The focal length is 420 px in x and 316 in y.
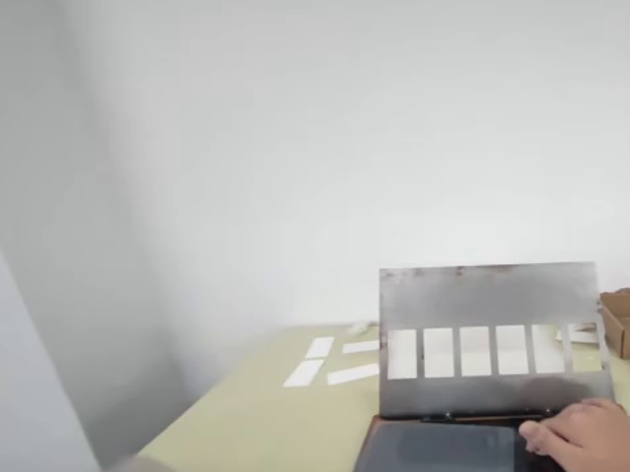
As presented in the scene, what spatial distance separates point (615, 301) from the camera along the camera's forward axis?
2.069 feet

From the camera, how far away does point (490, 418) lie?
464 millimetres

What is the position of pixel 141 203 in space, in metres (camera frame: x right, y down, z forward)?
(-0.269, -0.074, 0.868)

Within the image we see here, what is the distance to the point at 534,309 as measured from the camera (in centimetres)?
47.5

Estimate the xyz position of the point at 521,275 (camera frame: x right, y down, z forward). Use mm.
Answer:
(252, 68, 487)

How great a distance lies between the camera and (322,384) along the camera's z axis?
2.192ft

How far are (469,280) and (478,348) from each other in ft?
0.375

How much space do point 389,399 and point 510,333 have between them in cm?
18.3

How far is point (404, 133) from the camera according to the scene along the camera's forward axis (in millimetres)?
1102

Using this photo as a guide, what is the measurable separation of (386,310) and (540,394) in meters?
0.237

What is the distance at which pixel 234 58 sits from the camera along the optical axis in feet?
3.023

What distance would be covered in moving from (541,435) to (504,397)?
0.491ft

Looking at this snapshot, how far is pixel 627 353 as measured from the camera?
1.744ft

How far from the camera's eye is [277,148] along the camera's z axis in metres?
0.976

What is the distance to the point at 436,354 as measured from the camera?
0.512 metres

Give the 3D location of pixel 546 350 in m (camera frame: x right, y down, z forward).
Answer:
(0.274, 0.193, 0.460)
